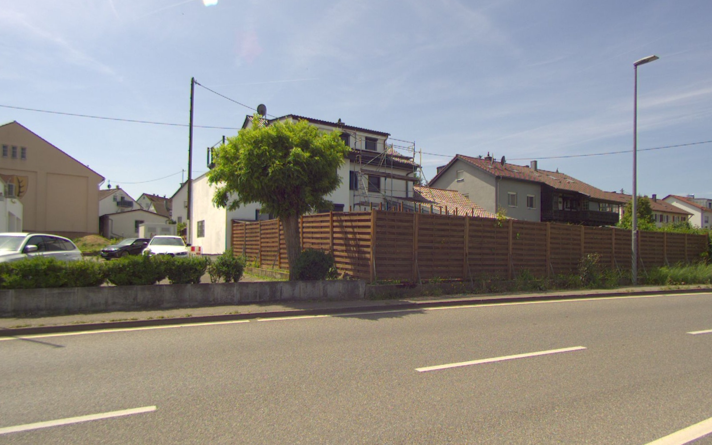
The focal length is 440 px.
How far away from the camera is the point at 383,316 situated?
27.9ft

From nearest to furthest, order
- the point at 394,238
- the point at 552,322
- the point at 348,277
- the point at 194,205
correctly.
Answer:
the point at 552,322 < the point at 348,277 < the point at 394,238 < the point at 194,205

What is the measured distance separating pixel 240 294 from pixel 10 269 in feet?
13.9

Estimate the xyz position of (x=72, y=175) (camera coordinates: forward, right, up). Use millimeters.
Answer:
(46850, -30934, 4946)

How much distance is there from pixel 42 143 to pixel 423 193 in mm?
40183

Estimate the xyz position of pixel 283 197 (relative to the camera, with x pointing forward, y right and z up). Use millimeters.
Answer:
(10862, -1816, 596)

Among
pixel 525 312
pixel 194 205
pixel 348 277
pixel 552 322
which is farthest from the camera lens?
pixel 194 205

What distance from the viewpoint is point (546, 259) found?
582 inches

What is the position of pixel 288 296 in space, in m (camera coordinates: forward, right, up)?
(10.14, -1.57, -1.67)

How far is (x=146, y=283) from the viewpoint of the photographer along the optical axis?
8.66 meters

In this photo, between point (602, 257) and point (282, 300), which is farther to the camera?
point (602, 257)

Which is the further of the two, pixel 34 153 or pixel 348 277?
pixel 34 153

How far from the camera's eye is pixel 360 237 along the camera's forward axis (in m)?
11.6

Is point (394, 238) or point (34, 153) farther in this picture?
point (34, 153)

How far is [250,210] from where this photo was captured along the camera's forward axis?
69.9 feet

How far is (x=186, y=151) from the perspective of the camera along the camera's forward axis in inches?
1035

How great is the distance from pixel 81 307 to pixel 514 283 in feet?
37.3

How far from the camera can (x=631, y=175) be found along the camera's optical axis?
55.7ft

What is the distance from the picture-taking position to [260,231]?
56.5 feet

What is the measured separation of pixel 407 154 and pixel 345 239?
2112cm

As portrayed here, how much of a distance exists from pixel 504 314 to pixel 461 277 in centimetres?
367

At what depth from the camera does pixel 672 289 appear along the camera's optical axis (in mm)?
14734

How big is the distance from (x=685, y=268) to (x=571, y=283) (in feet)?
22.8
